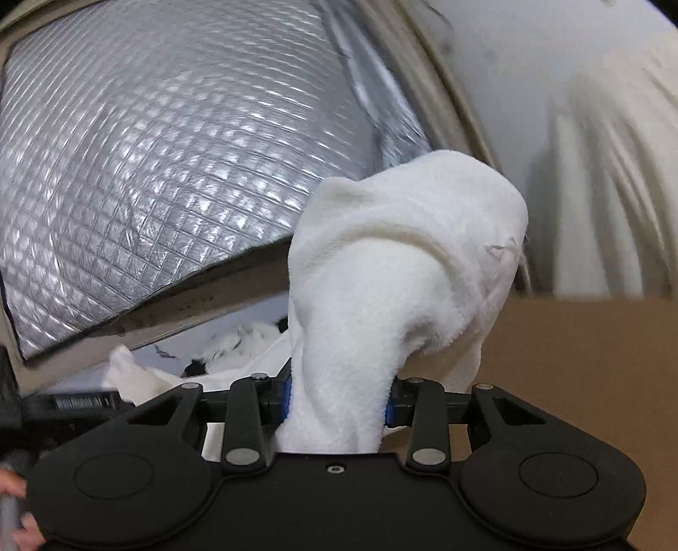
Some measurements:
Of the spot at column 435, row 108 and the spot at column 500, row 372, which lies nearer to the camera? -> the spot at column 500, row 372
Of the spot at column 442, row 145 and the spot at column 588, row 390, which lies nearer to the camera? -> the spot at column 588, row 390
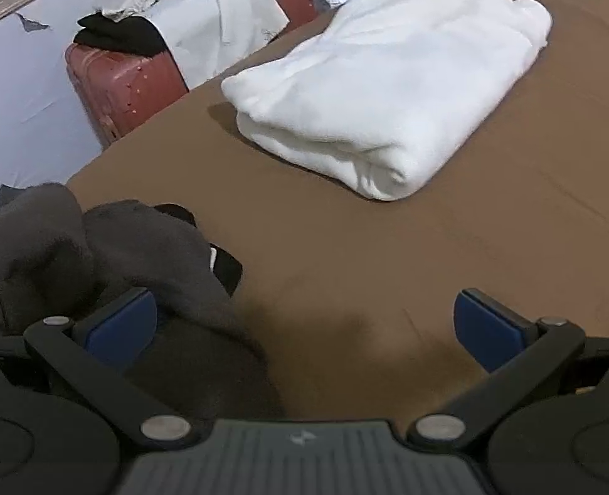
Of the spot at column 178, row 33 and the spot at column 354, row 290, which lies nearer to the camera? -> the spot at column 354, row 290
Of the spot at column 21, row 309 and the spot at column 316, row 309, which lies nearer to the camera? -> the spot at column 21, row 309
